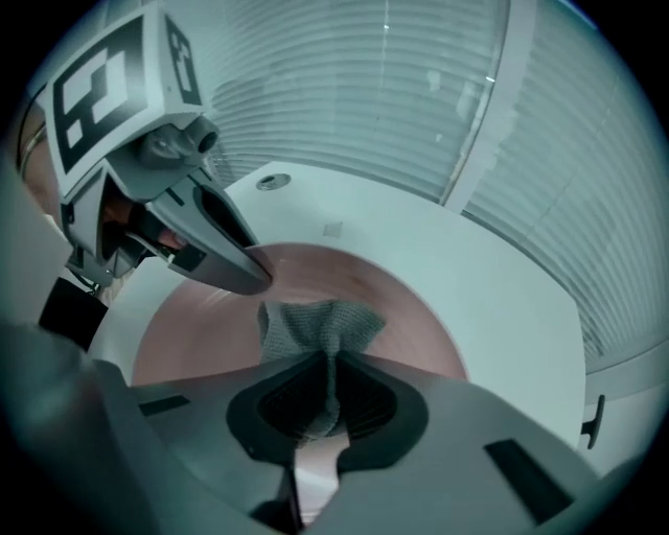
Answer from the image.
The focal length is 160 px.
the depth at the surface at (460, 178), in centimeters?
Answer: 18 centimeters
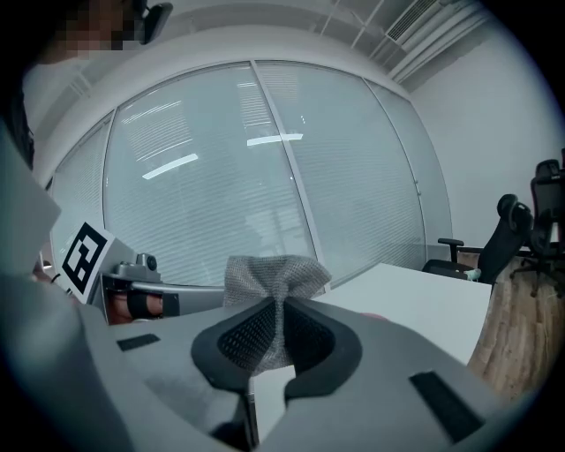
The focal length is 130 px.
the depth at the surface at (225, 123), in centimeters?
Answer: 53 centimeters
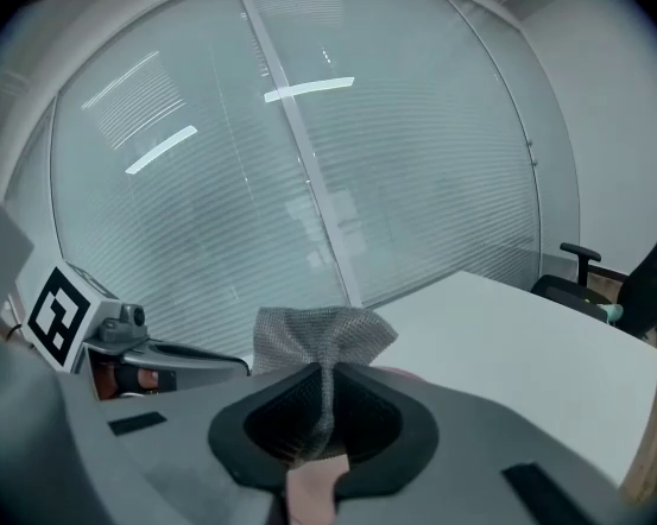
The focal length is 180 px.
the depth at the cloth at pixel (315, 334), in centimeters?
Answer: 11 centimeters
